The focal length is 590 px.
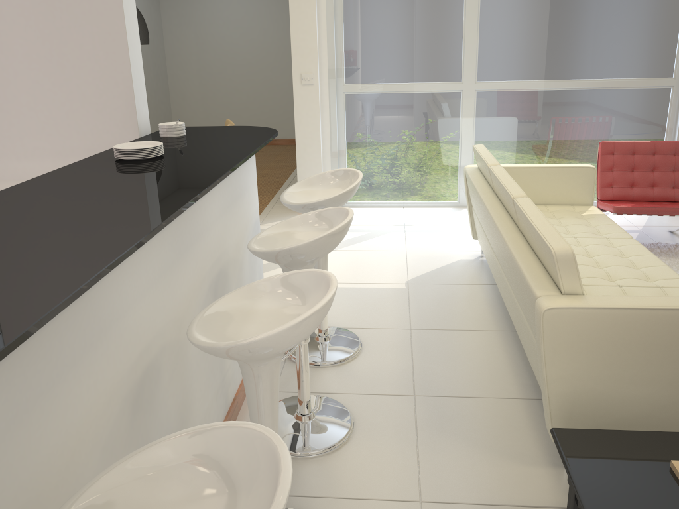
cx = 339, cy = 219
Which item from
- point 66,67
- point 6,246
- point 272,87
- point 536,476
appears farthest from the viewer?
point 272,87

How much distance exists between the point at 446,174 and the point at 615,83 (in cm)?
181

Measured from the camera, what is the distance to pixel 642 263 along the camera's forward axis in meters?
3.32

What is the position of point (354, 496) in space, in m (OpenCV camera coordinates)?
(0.06, 1.07, 2.26)

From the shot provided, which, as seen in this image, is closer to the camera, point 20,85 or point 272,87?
point 20,85

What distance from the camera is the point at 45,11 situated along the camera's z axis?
303cm

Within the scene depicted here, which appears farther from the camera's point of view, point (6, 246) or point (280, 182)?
point (280, 182)

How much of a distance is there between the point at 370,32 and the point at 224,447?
16.8 ft

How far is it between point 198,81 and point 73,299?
9399mm

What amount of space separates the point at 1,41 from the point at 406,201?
4.01 m

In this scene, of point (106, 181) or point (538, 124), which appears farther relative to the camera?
point (538, 124)

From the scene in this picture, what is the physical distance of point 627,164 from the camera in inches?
195

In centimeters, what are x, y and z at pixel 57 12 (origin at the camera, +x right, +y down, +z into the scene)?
(-145, -107, 303)

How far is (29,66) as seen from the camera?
3122 millimetres

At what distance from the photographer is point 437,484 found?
2.31 metres

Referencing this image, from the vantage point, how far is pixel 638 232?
518 centimetres

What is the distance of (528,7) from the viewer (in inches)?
217

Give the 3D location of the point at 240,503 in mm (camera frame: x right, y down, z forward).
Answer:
(-173, 496, 1026)

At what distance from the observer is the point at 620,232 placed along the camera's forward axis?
3.83 m

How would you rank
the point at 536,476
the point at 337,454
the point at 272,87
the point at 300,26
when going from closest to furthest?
the point at 536,476 < the point at 337,454 < the point at 300,26 < the point at 272,87

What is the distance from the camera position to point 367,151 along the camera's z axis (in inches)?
238

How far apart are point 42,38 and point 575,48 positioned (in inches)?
181

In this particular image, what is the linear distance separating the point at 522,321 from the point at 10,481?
2.21 m
